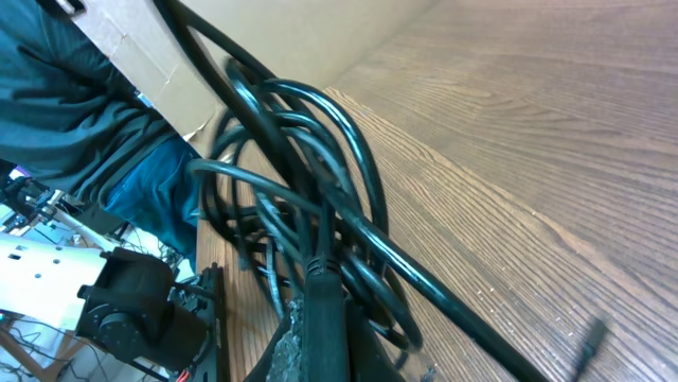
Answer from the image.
distant one of the spot at x=179, y=226, the spot at x=500, y=146: spot at x=179, y=226
the spot at x=38, y=175 z distance from camera (cm): 78.0
the spot at x=199, y=297 z-depth (cm): 46.5
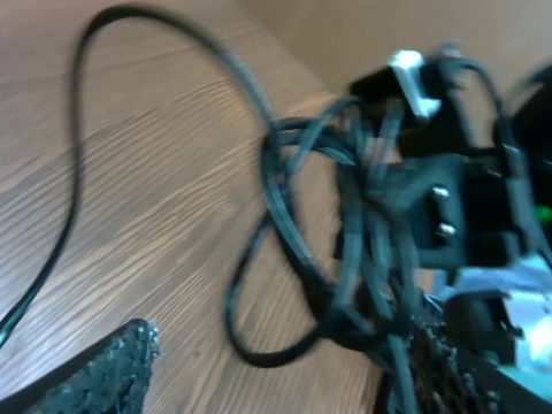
distant one of the spot at x=250, y=79, the spot at x=84, y=260: spot at x=250, y=79
the spot at x=498, y=83 z distance from camera (cm): 77.1
the spot at x=219, y=252 z-depth (cm): 46.4
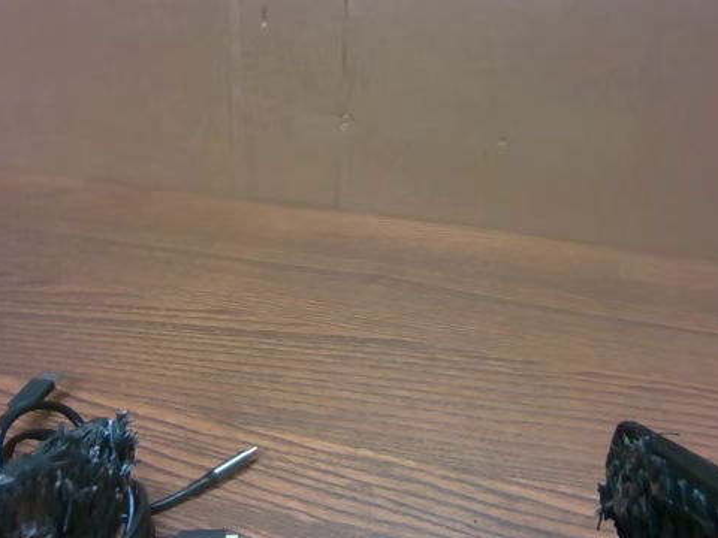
distant one of the spot at x=515, y=38, the spot at x=75, y=338: spot at x=515, y=38
the spot at x=48, y=299 z distance from camera (cm): 44.2
the spot at x=575, y=135 z-depth (cm): 54.1
